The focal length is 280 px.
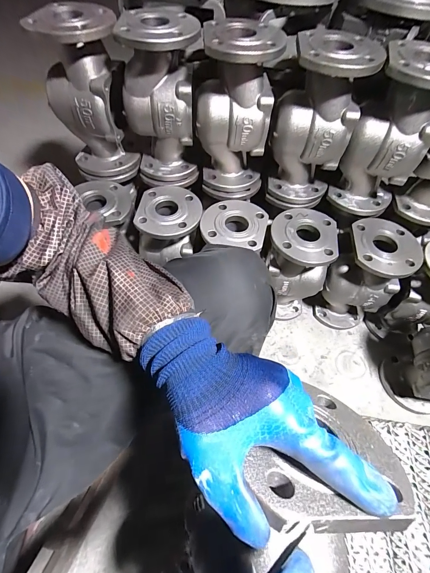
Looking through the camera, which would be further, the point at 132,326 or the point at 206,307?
the point at 206,307

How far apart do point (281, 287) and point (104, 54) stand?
1.945ft

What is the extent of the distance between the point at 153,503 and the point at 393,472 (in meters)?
0.53

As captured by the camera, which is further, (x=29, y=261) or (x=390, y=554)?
(x=390, y=554)

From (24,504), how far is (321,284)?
0.65 meters

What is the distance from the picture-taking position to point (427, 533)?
0.41 meters

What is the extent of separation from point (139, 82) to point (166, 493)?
81.0cm

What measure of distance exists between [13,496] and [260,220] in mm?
591

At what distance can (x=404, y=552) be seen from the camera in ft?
1.32

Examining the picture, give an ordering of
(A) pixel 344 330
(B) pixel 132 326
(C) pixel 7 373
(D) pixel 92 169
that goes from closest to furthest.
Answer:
(B) pixel 132 326 → (C) pixel 7 373 → (D) pixel 92 169 → (A) pixel 344 330

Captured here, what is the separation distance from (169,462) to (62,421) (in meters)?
0.36

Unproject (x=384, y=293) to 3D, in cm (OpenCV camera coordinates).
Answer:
(39.4, 1.5, 66.0)

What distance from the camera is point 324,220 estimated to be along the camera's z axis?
2.106 feet

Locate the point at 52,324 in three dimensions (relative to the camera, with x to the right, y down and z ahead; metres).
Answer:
(-0.185, 0.043, 0.322)

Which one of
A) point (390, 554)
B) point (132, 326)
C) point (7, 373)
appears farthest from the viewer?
point (390, 554)

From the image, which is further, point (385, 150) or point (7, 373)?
point (385, 150)

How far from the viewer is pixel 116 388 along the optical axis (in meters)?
0.30

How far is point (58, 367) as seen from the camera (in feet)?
0.98

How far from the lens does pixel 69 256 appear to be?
0.26 m

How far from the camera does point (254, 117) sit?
54.2 centimetres

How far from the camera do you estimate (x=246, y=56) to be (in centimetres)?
43.5

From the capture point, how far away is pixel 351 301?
703 mm

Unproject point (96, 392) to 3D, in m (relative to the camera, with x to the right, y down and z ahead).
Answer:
(-0.124, 0.110, 0.296)
